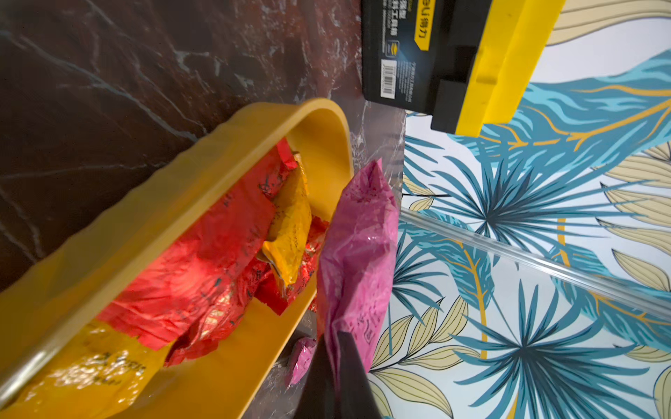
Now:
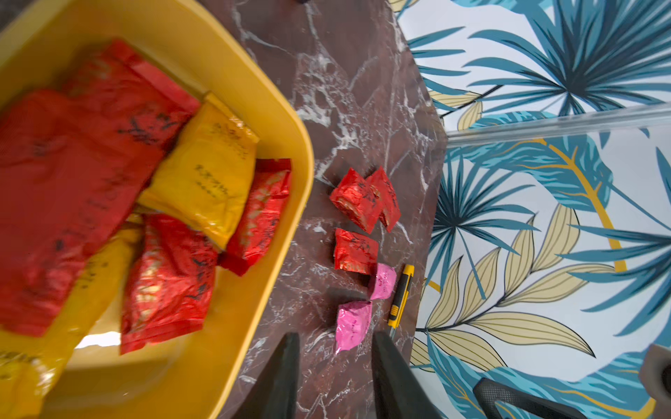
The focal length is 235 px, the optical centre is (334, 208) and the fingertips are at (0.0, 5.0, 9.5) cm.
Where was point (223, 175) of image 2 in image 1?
[301, 233]
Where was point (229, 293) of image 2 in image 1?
[252, 323]
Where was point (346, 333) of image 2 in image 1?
[299, 369]
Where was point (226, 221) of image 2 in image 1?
[293, 272]
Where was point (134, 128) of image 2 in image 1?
[265, 183]
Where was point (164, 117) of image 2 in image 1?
[279, 176]
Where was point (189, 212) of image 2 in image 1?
[281, 263]
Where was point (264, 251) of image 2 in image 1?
[296, 296]
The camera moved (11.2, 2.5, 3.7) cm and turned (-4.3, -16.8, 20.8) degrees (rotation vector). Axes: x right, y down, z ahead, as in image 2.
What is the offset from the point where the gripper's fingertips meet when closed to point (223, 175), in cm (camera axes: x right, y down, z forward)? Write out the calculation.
Same point in image 1: (301, 233)
Lens distortion: small
With the camera's turn undone = (301, 233) rotated by (4.3, 16.8, -20.8) degrees = (377, 213)
Shift in x = 377 - 223 = 154 px
Pixels from centre = 377 - 334 = 43 px
Depth = (focal length * move right - pixels from centre * move ahead) / shift = (235 * 11.2 - 43 * 3.7) / 154 = (2632 - 159.1) / 154 = 2472.9 / 154 = 16.1 cm
Right of the camera = (x - centre x) * depth / focal length = (223 - 334) * 16.1 / 235 = -7.6 cm
Down from the camera = (y - centre y) * depth / focal length = (175 - 208) * 16.1 / 235 = -2.3 cm
Offset = (right, down, depth) - fingertips = (-7.6, -2.3, 16.1) - (0.0, 5.0, 9.5) = (-7.6, -7.3, 6.6) cm
Is that point where the fingertips would close? no
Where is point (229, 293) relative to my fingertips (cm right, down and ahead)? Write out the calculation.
Same point in image 1: (252, 323)
Lens distortion: small
With the camera's turn undone = (252, 323) rotated by (4.3, 16.8, -20.8) degrees = (363, 307)
Shift in x = 363 - 229 = 134 px
Pixels from centre = 363 - 334 = 29 px
Depth = (focal length * move right - pixels from centre * move ahead) / shift = (235 * 11.2 - 29 * 3.7) / 134 = (2632 - 107.3) / 134 = 2524.7 / 134 = 18.8 cm
Right of the camera ~ -8.4 cm
Down from the camera ~ 6.3 cm
Offset = (right, down, depth) - fingertips = (-8.4, 6.3, 18.8) - (0.0, 5.0, 9.5) = (-8.4, 1.3, 9.3) cm
Is that point where the fingertips would close? no
